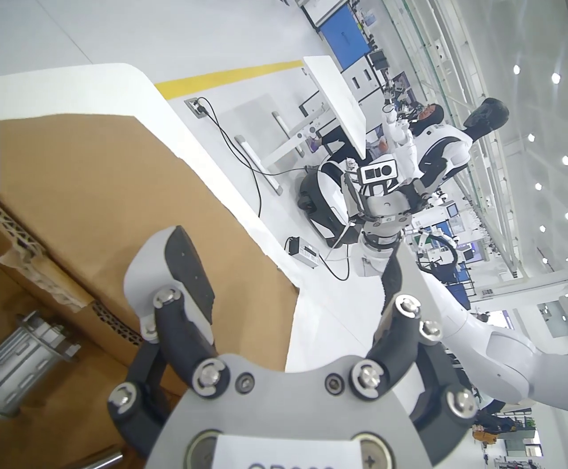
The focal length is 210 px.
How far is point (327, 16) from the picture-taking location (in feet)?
16.490

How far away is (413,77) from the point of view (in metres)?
6.428

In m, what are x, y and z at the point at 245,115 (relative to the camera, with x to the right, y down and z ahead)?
(-0.342, -0.946, 1.650)

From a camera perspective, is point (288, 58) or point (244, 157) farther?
point (288, 58)

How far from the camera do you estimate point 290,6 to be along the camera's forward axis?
4.218 metres

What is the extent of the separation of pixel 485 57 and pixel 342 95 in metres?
8.304

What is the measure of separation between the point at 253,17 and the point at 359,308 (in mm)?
3656

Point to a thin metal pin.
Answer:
(106, 460)

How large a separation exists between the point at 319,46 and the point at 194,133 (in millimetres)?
5389

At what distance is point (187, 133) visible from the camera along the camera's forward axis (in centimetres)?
36.3

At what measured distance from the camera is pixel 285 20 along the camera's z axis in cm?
354.7

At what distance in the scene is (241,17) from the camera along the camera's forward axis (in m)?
2.242

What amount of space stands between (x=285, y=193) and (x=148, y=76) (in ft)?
3.591

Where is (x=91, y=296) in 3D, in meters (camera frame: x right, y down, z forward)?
(-0.136, 0.042, 0.138)

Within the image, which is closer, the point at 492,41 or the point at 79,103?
the point at 79,103

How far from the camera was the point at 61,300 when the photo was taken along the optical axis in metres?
0.132

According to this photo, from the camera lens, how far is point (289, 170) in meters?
1.865

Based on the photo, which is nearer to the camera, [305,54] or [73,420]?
[73,420]
